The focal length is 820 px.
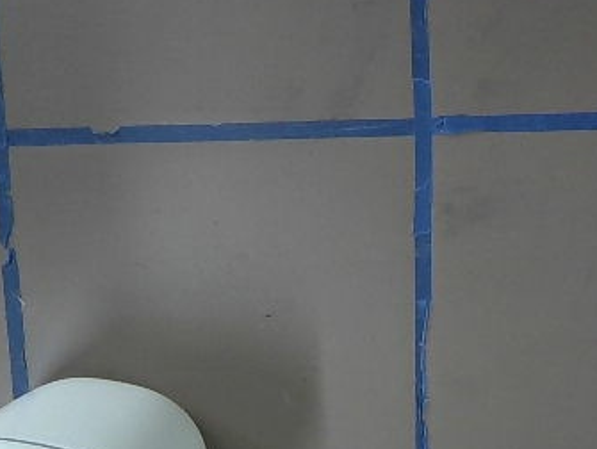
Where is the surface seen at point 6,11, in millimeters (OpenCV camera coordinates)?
(-161, -118, 478)

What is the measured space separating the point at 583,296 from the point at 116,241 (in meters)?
0.28

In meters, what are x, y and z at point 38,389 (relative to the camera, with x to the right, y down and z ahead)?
(-0.147, 0.094, 0.480)

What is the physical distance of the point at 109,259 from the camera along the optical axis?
1.622 ft

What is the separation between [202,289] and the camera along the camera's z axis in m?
0.49

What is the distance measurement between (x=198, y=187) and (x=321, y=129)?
0.258 ft

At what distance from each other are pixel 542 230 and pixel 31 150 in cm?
29.7

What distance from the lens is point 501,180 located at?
46.5 centimetres

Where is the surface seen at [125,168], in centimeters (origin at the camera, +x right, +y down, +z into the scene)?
(-9.9, -3.2, 48.6)

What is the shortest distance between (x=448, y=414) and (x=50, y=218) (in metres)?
0.26

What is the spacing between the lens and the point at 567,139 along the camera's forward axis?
0.46m

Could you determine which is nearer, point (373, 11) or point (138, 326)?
point (373, 11)

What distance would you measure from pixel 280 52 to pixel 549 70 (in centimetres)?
15.1

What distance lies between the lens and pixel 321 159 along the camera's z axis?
47.4 cm

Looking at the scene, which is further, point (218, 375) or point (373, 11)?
point (218, 375)

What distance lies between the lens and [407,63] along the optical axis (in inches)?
18.17

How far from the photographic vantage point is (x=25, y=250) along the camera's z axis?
0.50 metres

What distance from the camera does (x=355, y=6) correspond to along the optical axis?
0.46 m

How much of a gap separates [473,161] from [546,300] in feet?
0.30

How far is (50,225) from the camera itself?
495 mm
